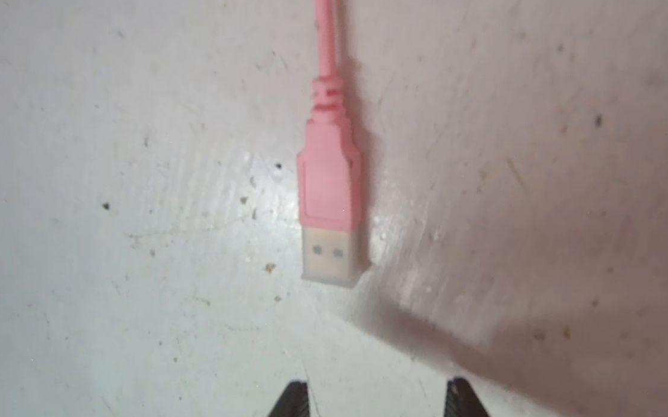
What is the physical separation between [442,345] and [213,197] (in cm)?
7.7

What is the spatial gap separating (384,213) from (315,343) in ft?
0.153

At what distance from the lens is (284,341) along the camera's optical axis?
132 millimetres

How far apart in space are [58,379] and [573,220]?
0.217m

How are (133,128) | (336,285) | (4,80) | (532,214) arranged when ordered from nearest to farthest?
(532,214)
(336,285)
(133,128)
(4,80)

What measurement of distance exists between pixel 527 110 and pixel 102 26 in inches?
4.87

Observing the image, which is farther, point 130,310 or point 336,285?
point 130,310

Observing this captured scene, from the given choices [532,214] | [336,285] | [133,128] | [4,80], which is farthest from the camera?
[4,80]

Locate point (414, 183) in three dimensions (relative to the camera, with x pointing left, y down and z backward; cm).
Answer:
(-2.0, -0.6, -9.7)

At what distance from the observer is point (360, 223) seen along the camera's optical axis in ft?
0.351

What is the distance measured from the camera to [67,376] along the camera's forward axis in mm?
194

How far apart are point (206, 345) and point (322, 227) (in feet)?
0.229

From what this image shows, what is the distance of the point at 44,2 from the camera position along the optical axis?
0.134 m

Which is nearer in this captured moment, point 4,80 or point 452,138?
point 452,138

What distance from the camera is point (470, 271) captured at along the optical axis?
9.7 centimetres

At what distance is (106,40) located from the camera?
12.7 cm

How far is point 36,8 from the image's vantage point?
0.136 m

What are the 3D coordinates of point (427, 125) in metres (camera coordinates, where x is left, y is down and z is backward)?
(-0.022, -0.018, -0.091)

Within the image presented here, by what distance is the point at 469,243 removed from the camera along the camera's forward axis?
9.5cm

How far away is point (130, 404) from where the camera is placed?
179mm

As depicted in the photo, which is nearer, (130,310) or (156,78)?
(156,78)

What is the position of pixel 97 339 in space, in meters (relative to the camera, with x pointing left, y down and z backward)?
(0.092, 0.048, -0.175)

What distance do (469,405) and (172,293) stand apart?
0.104 meters
